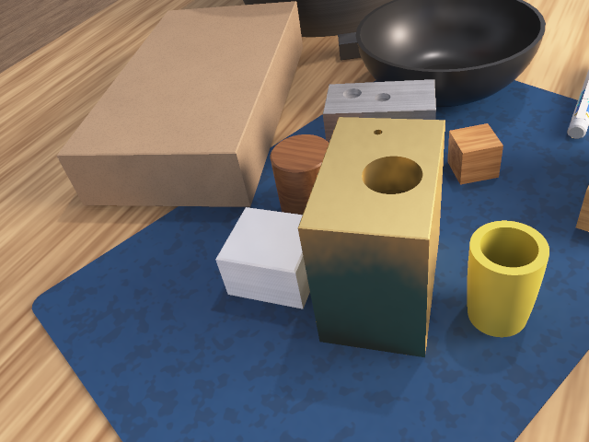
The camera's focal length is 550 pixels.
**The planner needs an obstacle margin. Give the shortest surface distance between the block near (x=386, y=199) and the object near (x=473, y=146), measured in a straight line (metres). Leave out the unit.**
0.05

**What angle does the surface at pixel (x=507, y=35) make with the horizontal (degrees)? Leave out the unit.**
58

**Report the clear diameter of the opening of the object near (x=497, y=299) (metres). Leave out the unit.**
0.02

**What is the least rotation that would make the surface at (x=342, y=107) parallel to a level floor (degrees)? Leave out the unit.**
1

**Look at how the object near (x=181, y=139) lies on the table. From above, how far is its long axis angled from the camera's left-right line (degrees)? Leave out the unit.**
80

